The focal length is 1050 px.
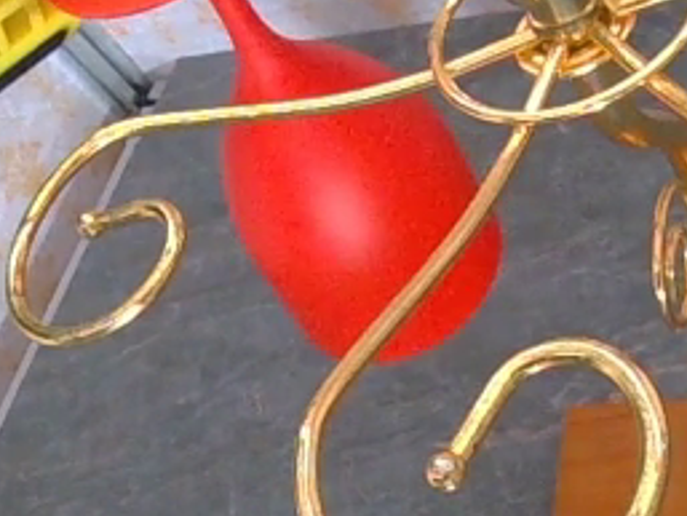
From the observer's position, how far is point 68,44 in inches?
34.62

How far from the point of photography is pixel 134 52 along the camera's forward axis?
915mm

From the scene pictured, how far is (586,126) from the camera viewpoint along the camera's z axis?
0.63 meters

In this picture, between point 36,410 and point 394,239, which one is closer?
point 394,239

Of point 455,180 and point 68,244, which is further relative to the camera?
point 68,244

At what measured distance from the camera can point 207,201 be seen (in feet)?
2.54

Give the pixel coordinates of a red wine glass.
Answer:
(351,196)

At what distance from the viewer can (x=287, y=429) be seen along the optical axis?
0.61 meters

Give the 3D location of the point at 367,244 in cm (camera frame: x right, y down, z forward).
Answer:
(0.7, -0.3, 30.5)

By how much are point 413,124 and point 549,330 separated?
0.905 ft

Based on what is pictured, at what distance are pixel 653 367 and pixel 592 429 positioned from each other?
0.05 m

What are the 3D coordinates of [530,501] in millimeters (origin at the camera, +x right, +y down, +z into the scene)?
(93, 121, 509)

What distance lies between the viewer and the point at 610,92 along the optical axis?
196 mm

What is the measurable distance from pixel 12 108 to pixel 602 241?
1.683 feet

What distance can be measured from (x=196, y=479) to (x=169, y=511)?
0.03 m

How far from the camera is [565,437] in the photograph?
496 millimetres

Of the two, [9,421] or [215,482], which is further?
[9,421]

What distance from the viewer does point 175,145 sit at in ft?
2.73
